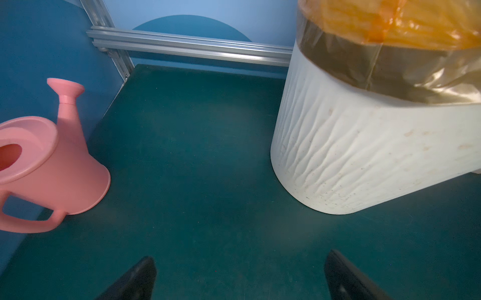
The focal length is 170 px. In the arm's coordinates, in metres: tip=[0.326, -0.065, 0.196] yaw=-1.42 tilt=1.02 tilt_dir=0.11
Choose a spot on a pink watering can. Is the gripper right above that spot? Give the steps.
Pink watering can: at (50, 173)
Spot straight below the gripper: (227, 272)
Gap right in the picture ≈ -0.224 m
Gap up in the picture ≈ 0.101 m
Picture right, in the arm's axes = (cos(yaw), sin(yaw)) = (cos(-1.42), sin(-1.42)) = (0.150, -0.989)
Picture up, in the arm's axes = (-sin(yaw), cos(yaw)) = (0.989, 0.150)
Move = gap right * picture right + gap up * picture up = -0.224 * (0.150, -0.989) + 0.101 * (0.989, 0.150) = (0.066, 0.237) m
Goal = tip + move = (0.326, -0.065) + (0.066, 0.237) = (0.392, 0.172) m
Length of the move = sqrt(0.066^2 + 0.237^2) = 0.246 m
Lined up (within 0.02 m)? 0.246 >= 0.02, so no
